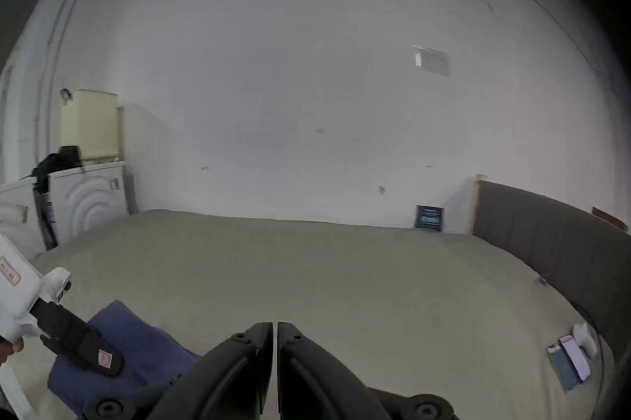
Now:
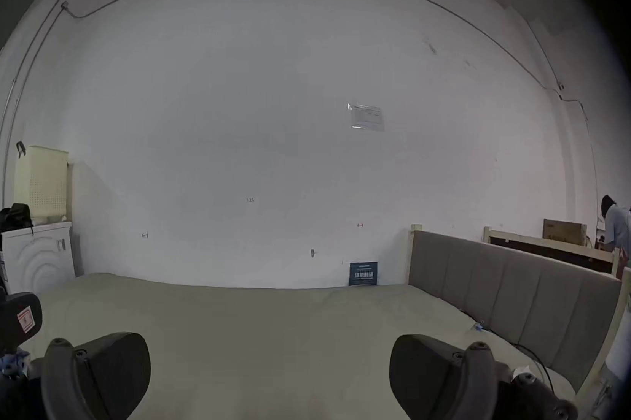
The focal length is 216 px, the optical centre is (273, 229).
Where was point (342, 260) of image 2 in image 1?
[409, 201]
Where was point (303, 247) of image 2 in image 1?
[372, 183]
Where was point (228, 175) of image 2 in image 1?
[297, 106]
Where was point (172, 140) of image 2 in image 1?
[234, 73]
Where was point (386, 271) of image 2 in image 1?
[451, 219]
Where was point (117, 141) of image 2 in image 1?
[172, 79]
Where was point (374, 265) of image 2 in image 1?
[440, 211]
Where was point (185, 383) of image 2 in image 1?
[267, 304]
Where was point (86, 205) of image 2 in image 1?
[140, 144]
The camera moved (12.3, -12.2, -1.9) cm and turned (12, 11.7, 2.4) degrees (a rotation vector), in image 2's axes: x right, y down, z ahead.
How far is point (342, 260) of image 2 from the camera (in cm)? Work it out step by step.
Same point in image 1: (409, 201)
Lens distortion: too large to triangulate
Depth by eye ≈ 116.0 cm
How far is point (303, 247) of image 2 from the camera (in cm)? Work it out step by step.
Same point in image 1: (372, 183)
Lens distortion: too large to triangulate
Depth by eye ≈ 115.1 cm
